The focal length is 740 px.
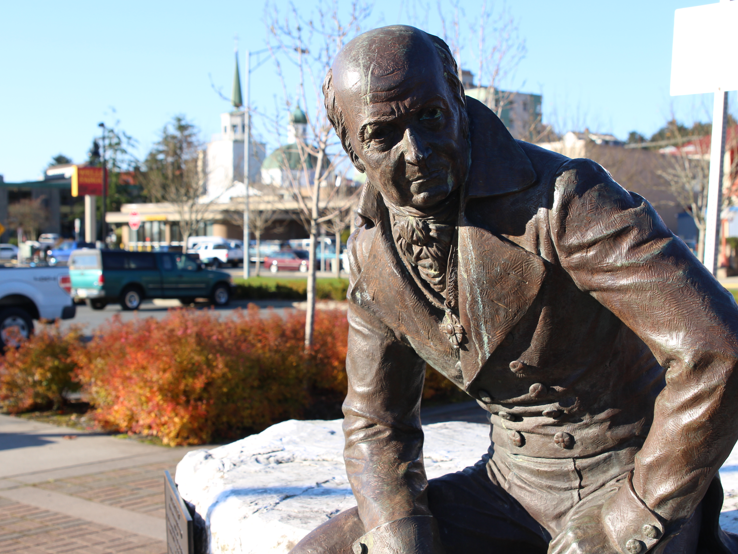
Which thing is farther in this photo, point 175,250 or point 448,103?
point 175,250

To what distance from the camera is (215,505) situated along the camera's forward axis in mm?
3190

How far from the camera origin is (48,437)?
6.95 metres

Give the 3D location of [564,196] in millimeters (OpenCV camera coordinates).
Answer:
(434, -179, 1641)

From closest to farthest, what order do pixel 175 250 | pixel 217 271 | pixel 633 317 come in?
pixel 633 317 < pixel 217 271 < pixel 175 250

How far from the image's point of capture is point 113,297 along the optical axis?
19552 mm

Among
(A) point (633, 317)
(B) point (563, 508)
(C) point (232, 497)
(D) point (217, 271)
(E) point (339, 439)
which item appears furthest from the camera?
(D) point (217, 271)

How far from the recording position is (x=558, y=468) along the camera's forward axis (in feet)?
6.35

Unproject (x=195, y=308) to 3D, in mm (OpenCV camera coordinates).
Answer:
(-2359, 431, 10100)

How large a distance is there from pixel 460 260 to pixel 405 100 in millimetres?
403

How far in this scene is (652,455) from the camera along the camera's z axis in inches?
62.6

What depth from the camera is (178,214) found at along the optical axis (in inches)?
1488

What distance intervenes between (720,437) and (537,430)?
50 centimetres

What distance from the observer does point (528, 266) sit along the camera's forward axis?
5.60 feet

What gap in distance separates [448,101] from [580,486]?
1.04 m

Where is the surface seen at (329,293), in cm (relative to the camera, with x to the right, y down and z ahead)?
(-113, 47, 2119)

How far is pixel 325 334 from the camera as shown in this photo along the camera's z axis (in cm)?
890

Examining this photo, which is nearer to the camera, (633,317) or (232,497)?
(633,317)

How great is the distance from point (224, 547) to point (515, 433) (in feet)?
5.15

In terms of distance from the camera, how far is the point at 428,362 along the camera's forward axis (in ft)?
6.72

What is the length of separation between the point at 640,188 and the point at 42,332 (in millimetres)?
22964

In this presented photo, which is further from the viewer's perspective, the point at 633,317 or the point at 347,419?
the point at 347,419

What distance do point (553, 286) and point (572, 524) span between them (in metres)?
0.56
